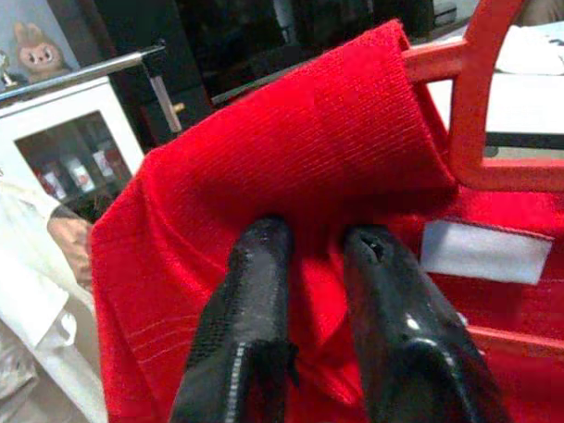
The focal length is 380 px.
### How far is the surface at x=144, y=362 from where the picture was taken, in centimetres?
12.9 cm, roughly.

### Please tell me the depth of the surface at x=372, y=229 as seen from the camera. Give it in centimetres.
I'd estimate 9.0 cm.

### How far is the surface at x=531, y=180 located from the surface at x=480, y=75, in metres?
Roughly 0.023 m.

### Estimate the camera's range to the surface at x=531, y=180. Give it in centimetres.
Maybe 7.2 cm.

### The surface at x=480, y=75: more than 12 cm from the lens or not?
No.

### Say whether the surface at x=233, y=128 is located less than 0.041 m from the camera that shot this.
No.

